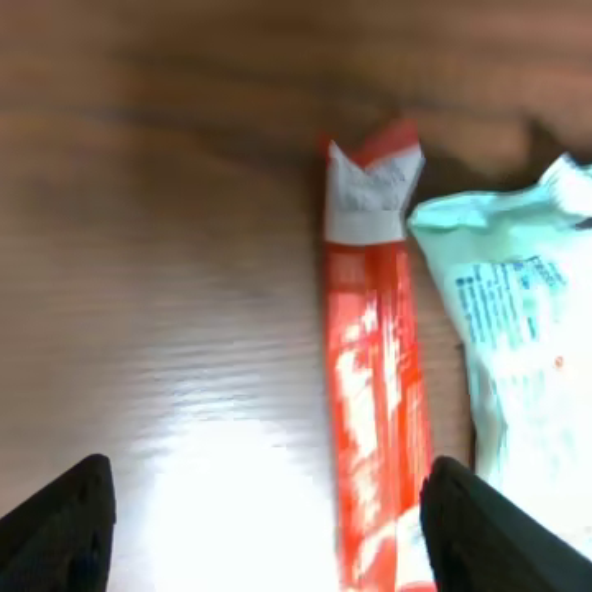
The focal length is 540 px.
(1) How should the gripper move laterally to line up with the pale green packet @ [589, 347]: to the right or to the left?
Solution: right
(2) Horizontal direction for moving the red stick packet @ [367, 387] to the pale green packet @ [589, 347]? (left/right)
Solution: right
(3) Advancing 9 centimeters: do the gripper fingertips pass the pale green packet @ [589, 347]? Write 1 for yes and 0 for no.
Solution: 1
